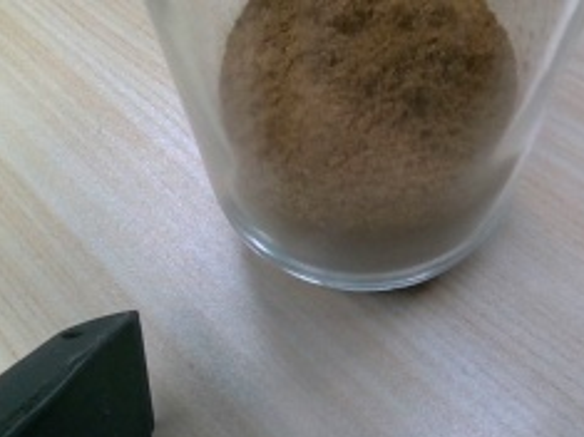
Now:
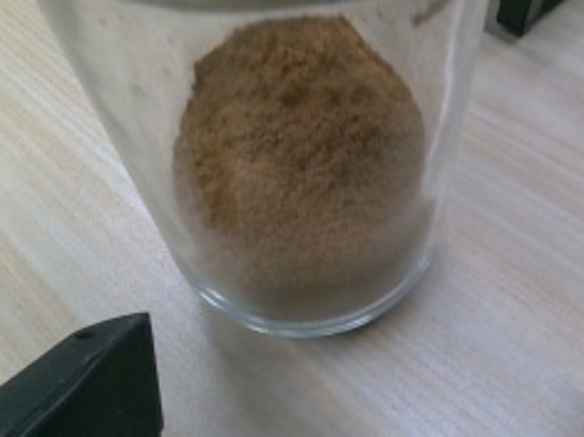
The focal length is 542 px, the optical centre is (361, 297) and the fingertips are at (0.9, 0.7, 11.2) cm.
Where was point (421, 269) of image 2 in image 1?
[491, 221]
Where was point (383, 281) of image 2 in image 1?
[464, 228]
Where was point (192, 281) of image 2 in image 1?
[239, 223]
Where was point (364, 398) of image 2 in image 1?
[429, 361]
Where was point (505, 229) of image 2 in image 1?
[579, 178]
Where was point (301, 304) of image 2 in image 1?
[365, 251]
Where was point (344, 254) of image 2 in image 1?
[427, 191]
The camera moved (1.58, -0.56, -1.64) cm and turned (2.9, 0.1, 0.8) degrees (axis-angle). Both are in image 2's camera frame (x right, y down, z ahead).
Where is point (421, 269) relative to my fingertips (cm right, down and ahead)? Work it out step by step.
In image 1: (491, 221)
Lens distortion: small
Corrected for the turn = (491, 221) rotated by (-2.9, -0.1, -0.8) degrees = (488, 247)
Shift in x = 488 - 421 = 67 px
Pixels from centre = 488 - 361 = 127 px
Depth = (focal length * move right - pixels from centre * move ahead) / shift = (542 * 1.58 - 127 * (-1.64)) / 67 = (856.36 - (-208.28)) / 67 = 1064.64 / 67 = 15.9 cm
Right of the camera = (x - centre x) * depth / focal length = (421 - 361) * 15.9 / 542 = 1.8 cm
Down from the camera = (y - centre y) * depth / focal length = (269 - 297) * 15.9 / 542 = -0.8 cm
Offset = (right, down, depth) - fingertips = (1.8, -0.8, 15.9) - (0.9, 0.7, 11.2) = (0.9, -1.5, 4.7) cm
Is that point where the fingertips would close? no
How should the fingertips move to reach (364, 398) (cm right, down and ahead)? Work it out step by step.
In image 1: (429, 361)
Lens distortion: small
Corrected for the turn = (429, 361) rotated by (-2.9, -0.1, -0.8) degrees = (430, 388)
Shift in x = 430 - 364 = 66 px
Pixels from centre = 430 - 361 = 69 px
Depth = (focal length * move right - pixels from centre * move ahead) / shift = (542 * 1.58 - 69 * (-1.64)) / 66 = (856.36 - (-113.16)) / 66 = 969.52 / 66 = 14.7 cm
Right of the camera = (x - centre x) * depth / focal length = (364 - 361) * 14.7 / 542 = 0.1 cm
Down from the camera = (y - centre y) * depth / focal length = (398 - 297) * 14.7 / 542 = 2.7 cm
Offset = (right, down, depth) - fingertips = (0.1, 2.7, 14.7) - (0.9, 0.7, 11.2) = (-0.8, 2.0, 3.5) cm
Is that point where the fingertips would close? no
